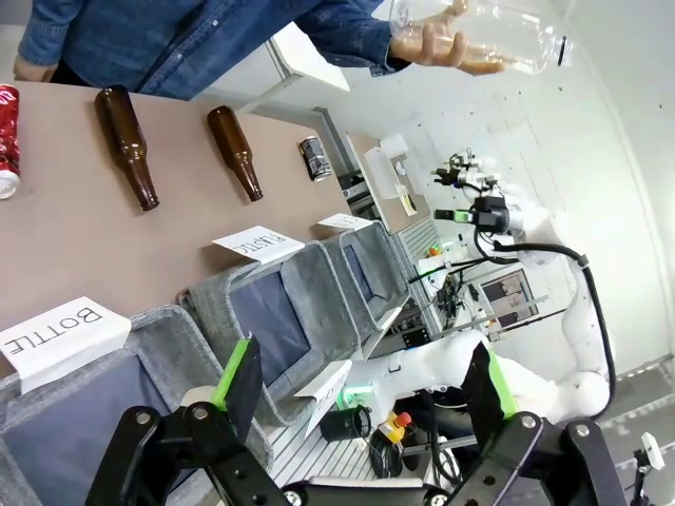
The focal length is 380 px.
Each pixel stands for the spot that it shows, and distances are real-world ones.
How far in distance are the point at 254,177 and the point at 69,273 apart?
0.374m

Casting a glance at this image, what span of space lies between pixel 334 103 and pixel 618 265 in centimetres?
348.3

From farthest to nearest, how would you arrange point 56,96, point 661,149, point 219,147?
1. point 661,149
2. point 219,147
3. point 56,96

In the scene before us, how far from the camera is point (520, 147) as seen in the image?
10.968 ft

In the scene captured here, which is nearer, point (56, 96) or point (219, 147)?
point (56, 96)

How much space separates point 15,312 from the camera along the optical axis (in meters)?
0.260

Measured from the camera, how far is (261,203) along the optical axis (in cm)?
67.8

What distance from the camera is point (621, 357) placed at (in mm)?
3308

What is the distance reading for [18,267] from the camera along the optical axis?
0.889 ft

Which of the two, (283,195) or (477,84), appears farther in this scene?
(477,84)

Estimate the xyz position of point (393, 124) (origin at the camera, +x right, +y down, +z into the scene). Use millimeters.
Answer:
(512, -1552, 3792)

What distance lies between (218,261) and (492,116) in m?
3.631

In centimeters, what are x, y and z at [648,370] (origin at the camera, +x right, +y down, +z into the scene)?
(327.6, 106.6, 310.3)

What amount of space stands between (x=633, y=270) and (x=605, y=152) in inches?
48.23

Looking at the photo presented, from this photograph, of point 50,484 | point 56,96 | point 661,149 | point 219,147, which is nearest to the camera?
point 50,484

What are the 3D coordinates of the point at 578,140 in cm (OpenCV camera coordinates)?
(228.5, -128.8, 310.1)

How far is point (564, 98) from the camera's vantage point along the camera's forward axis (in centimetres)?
305.3

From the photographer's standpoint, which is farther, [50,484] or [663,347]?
[663,347]

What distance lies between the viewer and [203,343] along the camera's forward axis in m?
0.378

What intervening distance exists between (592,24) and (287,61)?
10.758 ft

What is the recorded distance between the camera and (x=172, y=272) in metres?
0.445

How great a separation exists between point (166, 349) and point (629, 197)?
13.378 ft

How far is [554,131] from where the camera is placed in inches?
125.10
